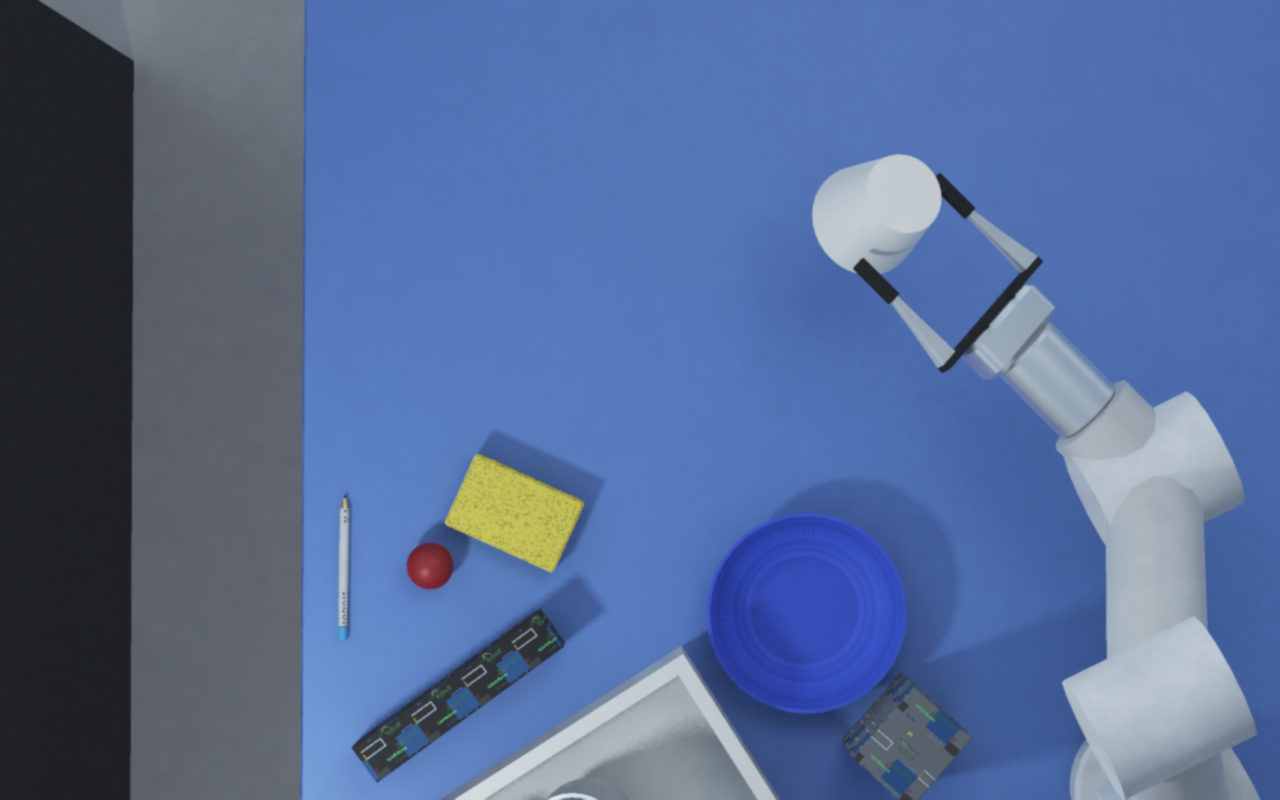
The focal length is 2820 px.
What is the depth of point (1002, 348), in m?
2.151
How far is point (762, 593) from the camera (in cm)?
238.7
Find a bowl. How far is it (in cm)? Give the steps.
Position in the image: (806, 613)
Edge pixels: (717, 568), (895, 657)
Size in the image = sqrt((895 - 717)^2 + (657 - 568)^2) = 199 px
True size: about 16.6 cm
Depth = focal length * true size / size in the image = 2820 * 16.6 / 199 = 235.2 cm
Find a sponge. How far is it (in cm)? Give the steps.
Position in the image: (514, 512)
Edge pixels: (460, 487), (568, 537)
Size in the image = sqrt((568 - 460)^2 + (537 - 487)^2) = 119 px
True size: about 10.0 cm
Depth = focal length * true size / size in the image = 2820 * 10.0 / 119 = 237.0 cm
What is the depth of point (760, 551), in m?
2.377
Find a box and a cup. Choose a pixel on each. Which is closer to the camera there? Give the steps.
Box: at (458, 695), depth: about 234.2 cm
Cup: at (876, 211), depth: about 211.8 cm
Depths: 211.8 < 234.2
Closer to the camera: cup
